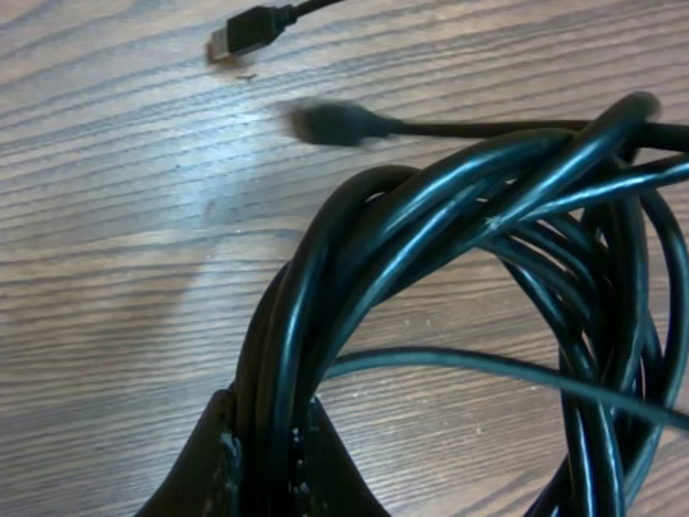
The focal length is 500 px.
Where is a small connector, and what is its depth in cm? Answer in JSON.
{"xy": [254, 28], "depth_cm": 25.0}
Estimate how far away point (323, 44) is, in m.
0.260
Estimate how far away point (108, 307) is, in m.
0.231
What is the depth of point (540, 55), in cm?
29.3
